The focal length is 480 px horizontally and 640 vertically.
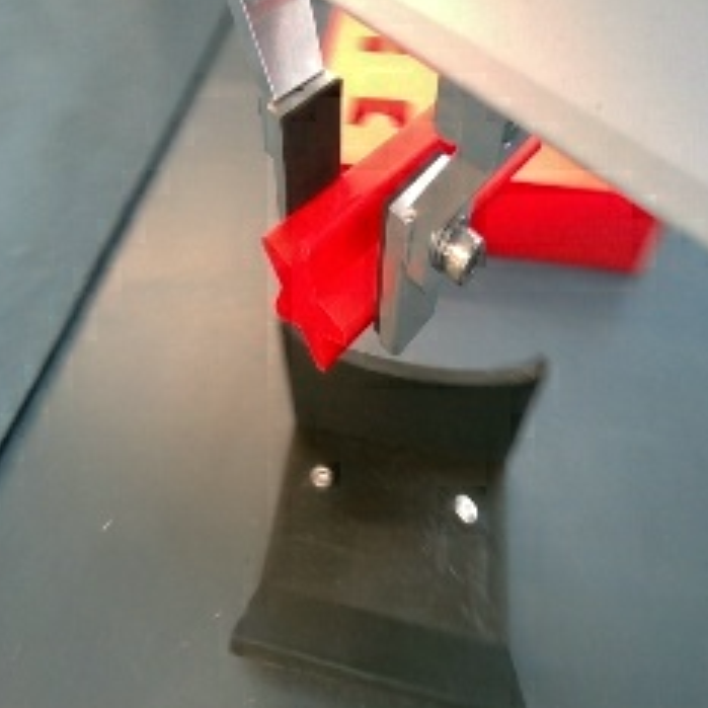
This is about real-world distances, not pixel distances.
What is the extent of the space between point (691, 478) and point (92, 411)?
0.345 m

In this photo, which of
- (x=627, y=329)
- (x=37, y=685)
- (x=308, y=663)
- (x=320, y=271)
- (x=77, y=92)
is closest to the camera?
(x=320, y=271)

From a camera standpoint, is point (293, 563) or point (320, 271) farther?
point (293, 563)

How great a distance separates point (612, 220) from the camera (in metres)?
0.304

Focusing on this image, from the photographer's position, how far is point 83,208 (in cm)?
33.2

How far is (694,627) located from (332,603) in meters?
0.171

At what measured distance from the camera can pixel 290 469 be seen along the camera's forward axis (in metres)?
0.258

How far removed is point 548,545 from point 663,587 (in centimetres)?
5.4

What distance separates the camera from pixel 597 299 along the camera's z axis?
1.046 ft

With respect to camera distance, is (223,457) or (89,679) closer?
(89,679)

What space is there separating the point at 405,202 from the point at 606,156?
0.053 m

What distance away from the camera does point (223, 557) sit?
24.3 cm

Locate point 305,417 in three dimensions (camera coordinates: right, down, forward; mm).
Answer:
(-27, 27, 264)

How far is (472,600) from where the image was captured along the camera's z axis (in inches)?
8.95

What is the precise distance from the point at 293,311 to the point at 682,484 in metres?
0.235

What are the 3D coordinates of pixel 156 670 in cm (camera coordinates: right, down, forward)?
(-9.5, 11.4, 21.9)

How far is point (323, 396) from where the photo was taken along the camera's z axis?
0.248 meters

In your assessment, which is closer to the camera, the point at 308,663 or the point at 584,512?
the point at 308,663

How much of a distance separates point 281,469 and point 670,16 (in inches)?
9.28

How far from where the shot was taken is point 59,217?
31.9cm

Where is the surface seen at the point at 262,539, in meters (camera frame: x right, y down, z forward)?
(-0.048, 0.074, 0.248)

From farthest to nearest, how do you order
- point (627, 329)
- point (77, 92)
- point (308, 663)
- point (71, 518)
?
point (77, 92), point (627, 329), point (71, 518), point (308, 663)

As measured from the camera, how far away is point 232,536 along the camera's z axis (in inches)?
9.77
